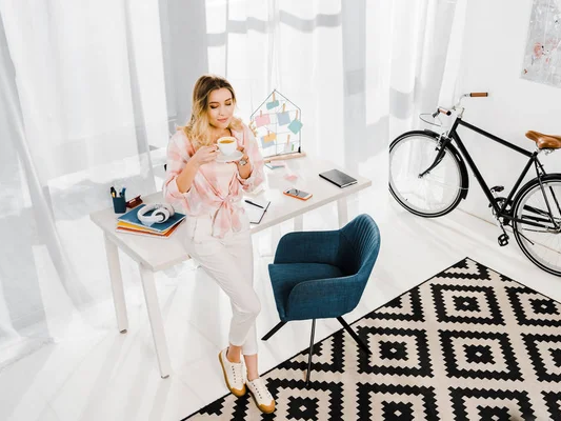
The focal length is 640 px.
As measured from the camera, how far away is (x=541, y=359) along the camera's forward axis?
3.13 meters

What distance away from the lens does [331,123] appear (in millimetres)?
4044

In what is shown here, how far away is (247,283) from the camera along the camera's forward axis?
2.73m

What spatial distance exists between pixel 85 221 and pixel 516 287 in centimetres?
240

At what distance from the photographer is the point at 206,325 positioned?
11.0 ft

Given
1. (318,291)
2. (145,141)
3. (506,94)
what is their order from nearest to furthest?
(318,291) < (145,141) < (506,94)

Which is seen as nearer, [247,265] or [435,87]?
[247,265]

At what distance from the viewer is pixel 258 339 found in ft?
10.7

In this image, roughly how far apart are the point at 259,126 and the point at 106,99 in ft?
2.61

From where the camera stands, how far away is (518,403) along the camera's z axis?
287cm

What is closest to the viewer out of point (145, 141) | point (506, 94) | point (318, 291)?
point (318, 291)

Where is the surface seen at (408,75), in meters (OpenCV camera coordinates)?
(0.86, -0.90, 4.27)

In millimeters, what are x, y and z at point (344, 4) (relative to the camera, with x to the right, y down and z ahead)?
(381, -1220, 3787)

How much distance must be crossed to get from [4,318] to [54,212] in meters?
0.57

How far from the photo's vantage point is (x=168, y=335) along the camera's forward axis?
3.30m

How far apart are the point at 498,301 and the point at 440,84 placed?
1584mm

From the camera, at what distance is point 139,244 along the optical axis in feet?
9.11

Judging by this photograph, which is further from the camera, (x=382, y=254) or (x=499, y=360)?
(x=382, y=254)

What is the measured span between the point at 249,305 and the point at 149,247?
19.7 inches

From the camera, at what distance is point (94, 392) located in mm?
2947

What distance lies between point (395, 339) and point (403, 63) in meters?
1.91

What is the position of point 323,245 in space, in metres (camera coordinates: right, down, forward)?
(0.21, 0.17, 3.06)
